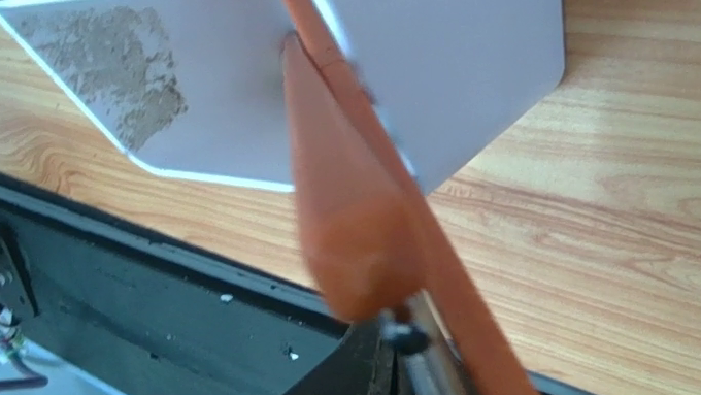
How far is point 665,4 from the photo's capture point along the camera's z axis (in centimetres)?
14.9

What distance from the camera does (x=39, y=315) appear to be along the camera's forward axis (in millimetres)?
481

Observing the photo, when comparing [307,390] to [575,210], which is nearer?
[307,390]

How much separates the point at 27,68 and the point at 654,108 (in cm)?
30.6

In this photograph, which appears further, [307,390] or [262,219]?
[262,219]

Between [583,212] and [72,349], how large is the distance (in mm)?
401

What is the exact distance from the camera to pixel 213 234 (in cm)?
30.7

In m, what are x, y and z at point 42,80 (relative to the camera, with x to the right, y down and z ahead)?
(-0.151, -0.057, 0.344)

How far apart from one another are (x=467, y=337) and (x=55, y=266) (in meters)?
0.39

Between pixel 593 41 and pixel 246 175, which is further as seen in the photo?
pixel 246 175

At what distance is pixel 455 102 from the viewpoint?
142 mm

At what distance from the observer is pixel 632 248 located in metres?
0.18

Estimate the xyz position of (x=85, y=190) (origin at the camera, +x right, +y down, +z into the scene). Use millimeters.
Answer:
(-141, -3, 368)

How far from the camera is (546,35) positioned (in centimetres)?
16.2

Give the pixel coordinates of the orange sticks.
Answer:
(343,209)

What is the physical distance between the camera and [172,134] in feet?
0.66

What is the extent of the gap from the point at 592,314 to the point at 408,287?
0.378 ft

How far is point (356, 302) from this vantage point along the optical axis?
10.6 cm
